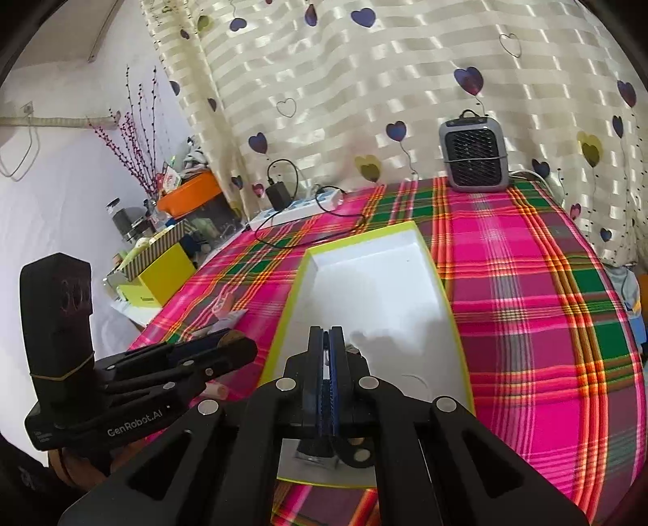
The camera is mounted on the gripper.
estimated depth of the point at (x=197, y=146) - 59.2 cm
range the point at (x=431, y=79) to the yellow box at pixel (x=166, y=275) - 72.1 cm
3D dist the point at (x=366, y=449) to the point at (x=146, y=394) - 12.9 cm
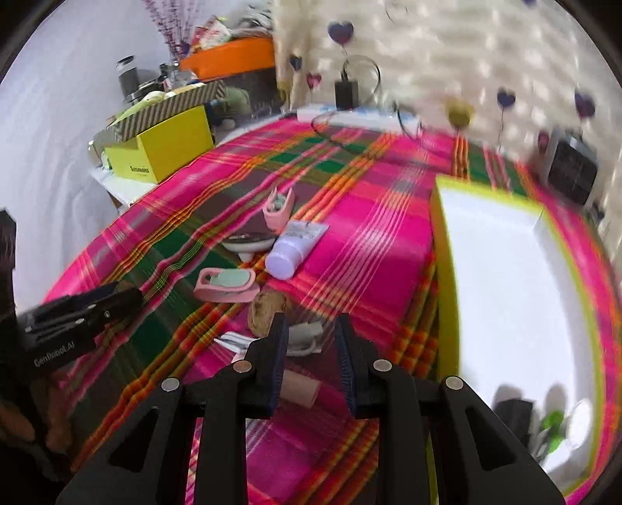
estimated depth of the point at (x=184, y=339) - 14.9 cm
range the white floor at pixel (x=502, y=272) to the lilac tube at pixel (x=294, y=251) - 18.0 cm
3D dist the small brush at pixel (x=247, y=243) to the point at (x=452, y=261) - 14.5 cm
